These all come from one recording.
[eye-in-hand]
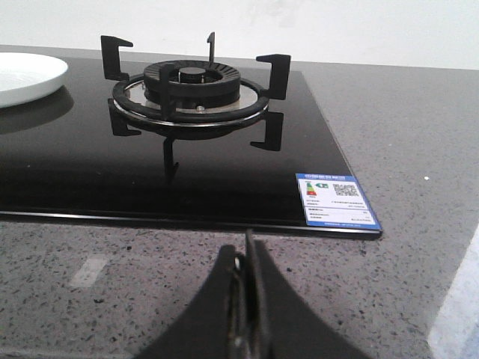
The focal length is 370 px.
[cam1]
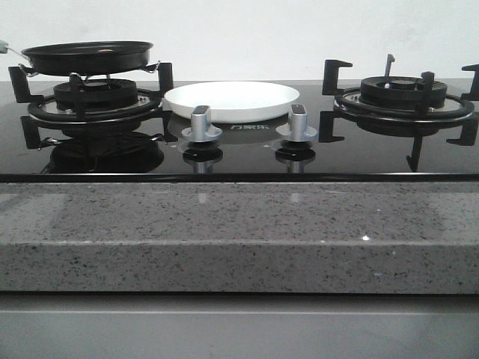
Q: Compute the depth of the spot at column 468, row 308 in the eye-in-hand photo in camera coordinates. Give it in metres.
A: Approximately 0.188 m.
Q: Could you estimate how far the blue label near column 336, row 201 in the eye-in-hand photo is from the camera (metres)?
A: Approximately 0.255 m.
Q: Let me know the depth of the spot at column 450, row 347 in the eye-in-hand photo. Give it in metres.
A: Approximately 0.167 m.
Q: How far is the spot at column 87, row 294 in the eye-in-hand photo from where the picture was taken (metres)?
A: Approximately 0.182 m.
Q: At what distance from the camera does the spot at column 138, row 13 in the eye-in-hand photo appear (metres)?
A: Approximately 0.642 m.
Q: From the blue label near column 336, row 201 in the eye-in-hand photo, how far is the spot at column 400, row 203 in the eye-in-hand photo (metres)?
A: Approximately 0.053 m.
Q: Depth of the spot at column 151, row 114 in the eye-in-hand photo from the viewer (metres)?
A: Approximately 0.359 m.
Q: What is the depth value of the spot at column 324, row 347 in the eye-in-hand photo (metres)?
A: Approximately 0.063 m.
